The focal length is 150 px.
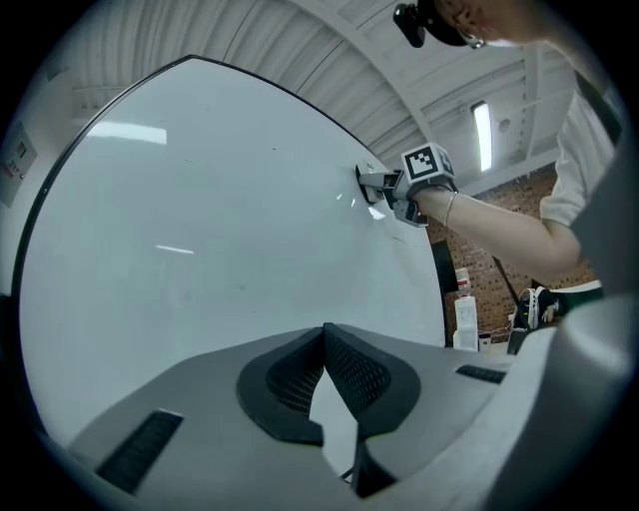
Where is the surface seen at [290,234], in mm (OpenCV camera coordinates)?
(-36, -26, 178)

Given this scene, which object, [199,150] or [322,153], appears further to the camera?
[322,153]

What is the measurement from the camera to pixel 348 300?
0.692 feet

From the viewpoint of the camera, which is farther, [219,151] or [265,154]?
[265,154]

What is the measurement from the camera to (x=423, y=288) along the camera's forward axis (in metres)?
0.43

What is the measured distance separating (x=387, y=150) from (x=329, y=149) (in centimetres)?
182.3

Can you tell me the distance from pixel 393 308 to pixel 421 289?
0.21m

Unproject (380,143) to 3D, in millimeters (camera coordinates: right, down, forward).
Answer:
(714, -1316, 1446)

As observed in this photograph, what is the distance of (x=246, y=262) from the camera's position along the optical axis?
0.14m

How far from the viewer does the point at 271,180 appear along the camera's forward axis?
0.18 metres

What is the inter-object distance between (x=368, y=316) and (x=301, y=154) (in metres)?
0.30

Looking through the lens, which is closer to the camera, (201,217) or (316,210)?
(201,217)

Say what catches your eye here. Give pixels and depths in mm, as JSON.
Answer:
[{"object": "whiteboard", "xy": [199, 231], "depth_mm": 116}]

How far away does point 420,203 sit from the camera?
0.25 m

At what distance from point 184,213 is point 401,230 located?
0.49 metres

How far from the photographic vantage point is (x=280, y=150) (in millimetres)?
202

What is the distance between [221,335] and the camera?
10.7 centimetres

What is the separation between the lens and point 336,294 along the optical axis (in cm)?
20.0
